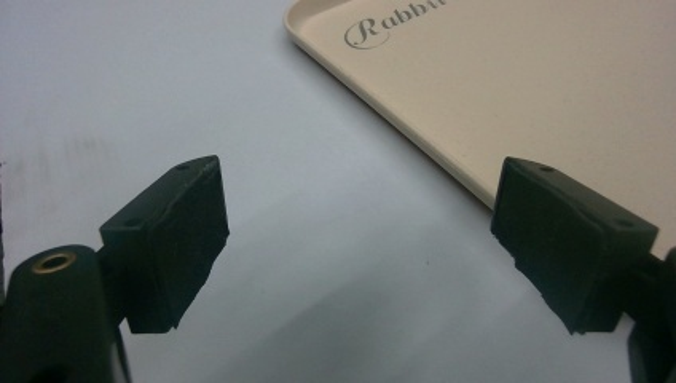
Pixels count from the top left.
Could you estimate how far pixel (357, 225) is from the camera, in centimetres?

14.7 centimetres

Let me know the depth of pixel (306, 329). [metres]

0.123 metres

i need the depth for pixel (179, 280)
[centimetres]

7.6 centimetres

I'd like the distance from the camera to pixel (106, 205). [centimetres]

16.1 centimetres

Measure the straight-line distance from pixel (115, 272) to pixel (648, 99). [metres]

0.235 metres

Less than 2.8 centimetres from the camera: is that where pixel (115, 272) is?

no

